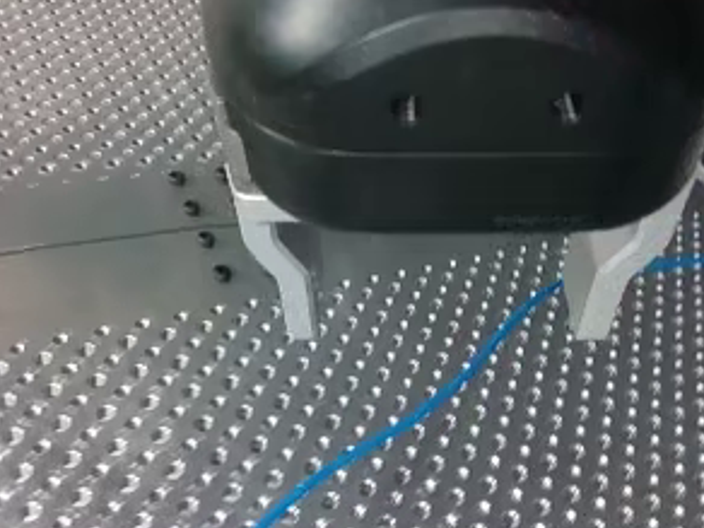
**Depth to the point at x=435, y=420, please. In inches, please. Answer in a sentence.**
Along the camera's viewing axis, the point at x=435, y=420 is 15.1 inches out.

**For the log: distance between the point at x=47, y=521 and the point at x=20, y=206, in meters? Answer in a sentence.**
Measured in 3D, the distance from the point at x=47, y=521 to the point at x=20, y=206 is 0.205 meters.

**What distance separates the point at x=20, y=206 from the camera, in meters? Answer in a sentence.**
From where the picture was taken, the point at x=20, y=206 is about 0.442 meters away.

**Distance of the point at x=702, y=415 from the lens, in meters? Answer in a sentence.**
The distance from the camera to the point at x=702, y=415 is 0.424 meters.

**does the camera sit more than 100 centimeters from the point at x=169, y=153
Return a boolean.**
false

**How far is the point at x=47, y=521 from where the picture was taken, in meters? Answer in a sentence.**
From the viewpoint of this photo, the point at x=47, y=521 is 0.309 meters away.

